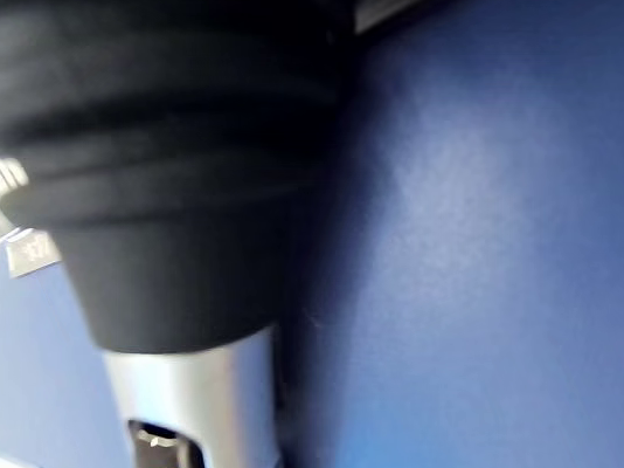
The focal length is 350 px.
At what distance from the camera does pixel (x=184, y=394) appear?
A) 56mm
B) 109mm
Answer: B) 109mm
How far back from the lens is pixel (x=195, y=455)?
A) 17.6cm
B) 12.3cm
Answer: B) 12.3cm
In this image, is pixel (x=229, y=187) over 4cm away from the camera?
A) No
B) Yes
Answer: B) Yes
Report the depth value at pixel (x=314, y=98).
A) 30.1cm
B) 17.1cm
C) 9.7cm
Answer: C) 9.7cm
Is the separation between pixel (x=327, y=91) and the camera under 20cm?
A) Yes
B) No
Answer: A) Yes
